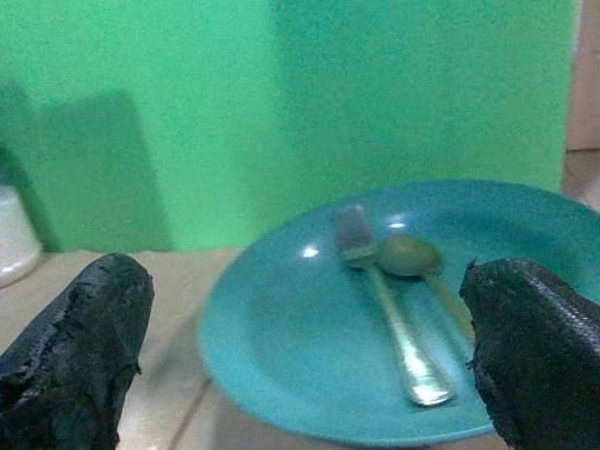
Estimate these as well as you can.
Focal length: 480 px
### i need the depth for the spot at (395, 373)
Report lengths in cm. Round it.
24 cm

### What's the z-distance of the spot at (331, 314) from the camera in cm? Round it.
29 cm

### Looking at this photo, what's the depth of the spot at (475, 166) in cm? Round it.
41 cm

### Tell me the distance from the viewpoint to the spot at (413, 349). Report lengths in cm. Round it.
24 cm

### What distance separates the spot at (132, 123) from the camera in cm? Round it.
48 cm

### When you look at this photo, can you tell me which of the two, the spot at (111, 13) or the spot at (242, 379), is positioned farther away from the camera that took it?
The spot at (111, 13)

